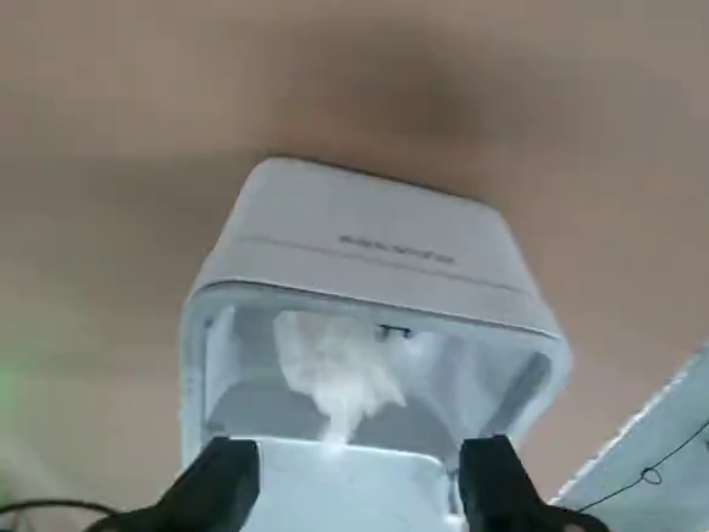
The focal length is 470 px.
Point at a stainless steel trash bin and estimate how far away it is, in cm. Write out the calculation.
Pixel: (366, 261)
Edges: (182, 372), (568, 372)
Span in pixels = 568 - 182 = 386 px
True span ≈ 14.5 cm
Depth = focal length · true span / span in pixels = 470 · 14.5 / 386 = 17.7 cm
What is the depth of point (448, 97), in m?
0.233
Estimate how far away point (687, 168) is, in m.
0.264
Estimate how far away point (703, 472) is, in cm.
141.9
